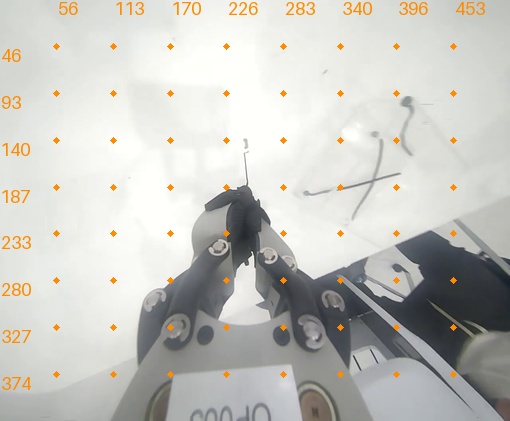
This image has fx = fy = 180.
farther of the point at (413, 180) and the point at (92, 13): The point at (413, 180)
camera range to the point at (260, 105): 5.3 inches
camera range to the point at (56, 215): 5.9 inches
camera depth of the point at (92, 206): 6.0 inches
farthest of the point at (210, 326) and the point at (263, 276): The point at (263, 276)
